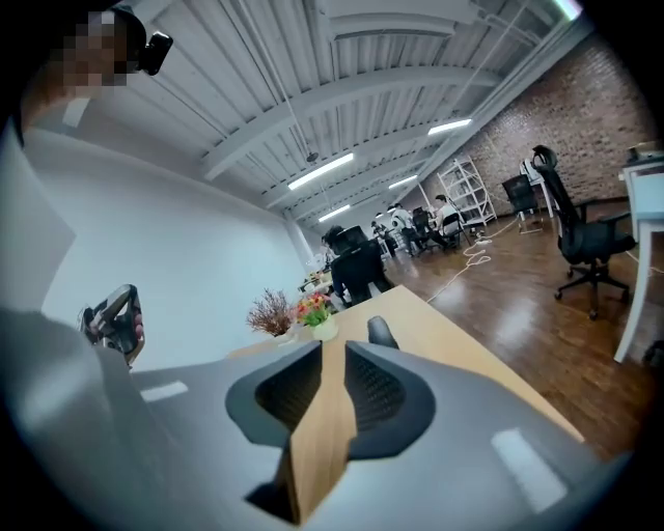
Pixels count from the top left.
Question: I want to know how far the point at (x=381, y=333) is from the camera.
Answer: Around 0.38 m

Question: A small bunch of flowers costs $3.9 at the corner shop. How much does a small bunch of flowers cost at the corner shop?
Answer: $3.9

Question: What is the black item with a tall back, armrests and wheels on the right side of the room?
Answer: An office chair

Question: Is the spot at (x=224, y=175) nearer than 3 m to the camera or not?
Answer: Yes

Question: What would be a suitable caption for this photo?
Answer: A fisheye view from a gripper over a wooden desk in an open office with people working in the background.

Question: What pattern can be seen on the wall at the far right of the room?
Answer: Rows of bricks

